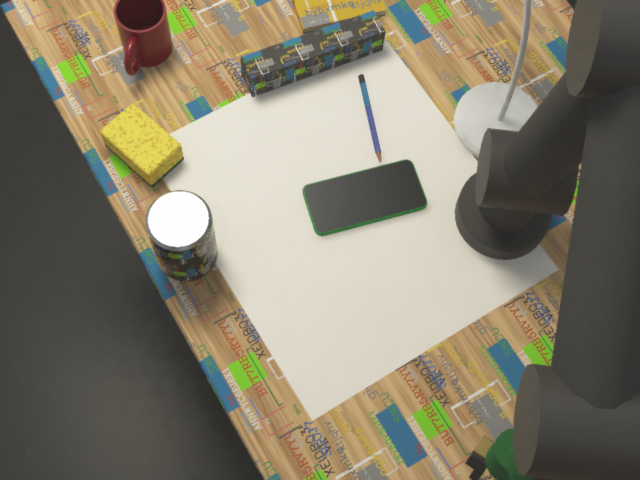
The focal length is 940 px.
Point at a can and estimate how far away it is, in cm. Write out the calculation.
Position in the image: (182, 235)
Endpoints: (152, 246), (213, 225)
Span in pixels = sqrt((213 - 152)^2 + (246 - 225)^2) = 65 px
Actual span: about 7.2 cm
Depth = focal length * actual span / span in pixels = 940 * 7.2 / 65 = 104.1 cm
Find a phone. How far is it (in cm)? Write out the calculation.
Position in the image: (364, 197)
Endpoints: (308, 212), (420, 182)
Span in pixels = sqrt((420 - 308)^2 + (212 - 182)^2) = 116 px
Actual span: about 14.7 cm
Depth = focal length * actual span / span in pixels = 940 * 14.7 / 116 = 119.1 cm
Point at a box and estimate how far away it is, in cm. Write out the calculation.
Position in the image: (312, 53)
Endpoints: (243, 78), (383, 28)
Span in pixels = sqrt((383 - 243)^2 + (78 - 28)^2) = 149 px
Actual span: about 19.3 cm
Depth = focal length * actual span / span in pixels = 940 * 19.3 / 149 = 121.8 cm
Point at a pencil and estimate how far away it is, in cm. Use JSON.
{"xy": [370, 117], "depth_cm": 121.4}
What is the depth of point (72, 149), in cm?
207.0
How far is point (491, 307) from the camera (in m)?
1.132
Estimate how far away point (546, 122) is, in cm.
83.9
